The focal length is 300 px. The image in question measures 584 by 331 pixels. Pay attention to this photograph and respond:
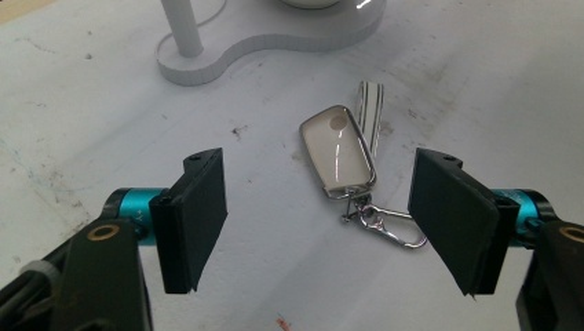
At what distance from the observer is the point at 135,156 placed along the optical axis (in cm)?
21.4

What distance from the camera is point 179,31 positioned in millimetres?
230

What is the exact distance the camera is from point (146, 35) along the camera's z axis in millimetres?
279

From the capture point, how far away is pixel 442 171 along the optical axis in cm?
9.1

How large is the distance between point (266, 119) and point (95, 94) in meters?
0.140

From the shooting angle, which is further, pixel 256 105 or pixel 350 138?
pixel 256 105

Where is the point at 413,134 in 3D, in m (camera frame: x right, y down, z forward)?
(0.097, -0.025, 0.238)

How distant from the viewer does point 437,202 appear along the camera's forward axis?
0.094 meters

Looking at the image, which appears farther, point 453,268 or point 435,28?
point 435,28

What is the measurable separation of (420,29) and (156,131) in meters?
0.275

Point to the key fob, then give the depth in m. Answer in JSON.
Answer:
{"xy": [340, 153], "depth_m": 0.201}

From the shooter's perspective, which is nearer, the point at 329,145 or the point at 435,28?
the point at 329,145

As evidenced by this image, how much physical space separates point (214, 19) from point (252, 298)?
24.0 cm

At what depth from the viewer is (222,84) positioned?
25.3 cm

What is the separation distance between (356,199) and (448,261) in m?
0.111

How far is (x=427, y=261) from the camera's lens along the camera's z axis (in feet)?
0.617

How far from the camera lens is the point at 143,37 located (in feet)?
0.908

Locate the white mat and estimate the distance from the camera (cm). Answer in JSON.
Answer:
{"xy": [103, 112], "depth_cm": 23.2}

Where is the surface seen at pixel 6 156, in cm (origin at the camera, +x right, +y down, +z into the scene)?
(-20.0, -0.6, 20.8)
